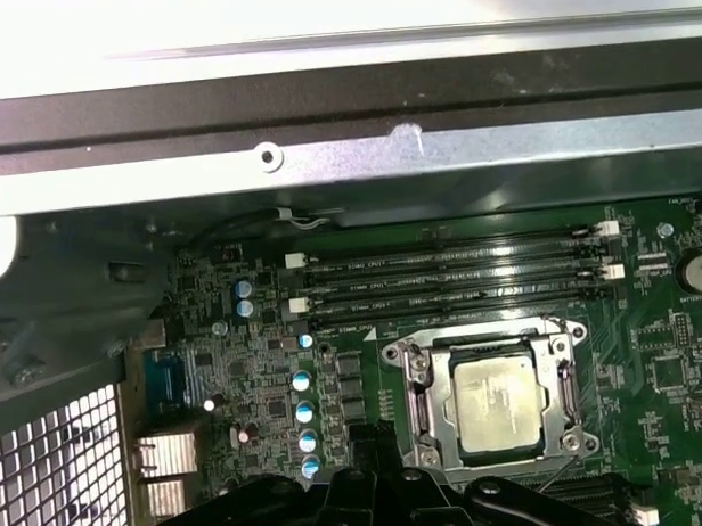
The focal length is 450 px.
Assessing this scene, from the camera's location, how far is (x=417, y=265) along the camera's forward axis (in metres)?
0.222

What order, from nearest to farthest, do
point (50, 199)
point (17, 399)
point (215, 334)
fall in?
point (50, 199) < point (17, 399) < point (215, 334)

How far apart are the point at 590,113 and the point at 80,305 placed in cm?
12.2

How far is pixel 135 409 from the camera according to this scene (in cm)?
19.1

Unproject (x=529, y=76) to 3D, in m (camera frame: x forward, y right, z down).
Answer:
(0.074, 0.029, -0.031)

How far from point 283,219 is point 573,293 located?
0.147 meters

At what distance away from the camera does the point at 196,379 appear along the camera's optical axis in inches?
8.53

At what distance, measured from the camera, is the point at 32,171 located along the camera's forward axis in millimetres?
71

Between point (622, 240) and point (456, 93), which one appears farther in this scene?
point (622, 240)

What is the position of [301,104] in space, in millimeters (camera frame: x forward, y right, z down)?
(73, -8, -26)

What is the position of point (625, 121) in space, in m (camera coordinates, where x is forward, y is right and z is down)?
(0.076, 0.046, -0.024)

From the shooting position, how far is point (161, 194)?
0.238 feet

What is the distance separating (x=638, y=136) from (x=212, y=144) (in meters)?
0.071

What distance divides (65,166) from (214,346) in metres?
0.158

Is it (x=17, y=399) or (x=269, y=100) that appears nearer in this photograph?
(x=269, y=100)

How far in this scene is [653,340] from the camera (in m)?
0.227

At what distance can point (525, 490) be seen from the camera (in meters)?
0.105

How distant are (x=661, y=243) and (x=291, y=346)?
19.4 centimetres

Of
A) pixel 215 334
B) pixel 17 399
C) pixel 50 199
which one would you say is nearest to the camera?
pixel 50 199

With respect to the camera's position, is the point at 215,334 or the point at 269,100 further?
the point at 215,334

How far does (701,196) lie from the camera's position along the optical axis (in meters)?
0.231

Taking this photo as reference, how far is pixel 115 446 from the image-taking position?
17.4 cm

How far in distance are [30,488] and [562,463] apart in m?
0.219
